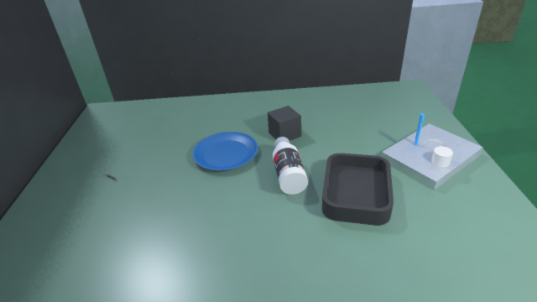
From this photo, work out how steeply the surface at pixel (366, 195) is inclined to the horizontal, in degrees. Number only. 0
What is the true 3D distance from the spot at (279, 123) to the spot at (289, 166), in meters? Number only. 0.135
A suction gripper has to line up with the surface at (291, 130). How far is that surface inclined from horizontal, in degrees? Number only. 90
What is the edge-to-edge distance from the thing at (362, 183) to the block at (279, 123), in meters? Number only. 0.118
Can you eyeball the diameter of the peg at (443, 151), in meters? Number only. 0.030
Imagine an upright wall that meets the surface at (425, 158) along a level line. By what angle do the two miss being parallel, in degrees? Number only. 90
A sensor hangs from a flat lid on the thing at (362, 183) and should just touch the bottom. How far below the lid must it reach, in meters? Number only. 0.024
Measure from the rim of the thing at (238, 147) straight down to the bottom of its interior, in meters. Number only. 0.009
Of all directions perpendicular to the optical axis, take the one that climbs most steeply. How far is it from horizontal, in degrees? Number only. 54
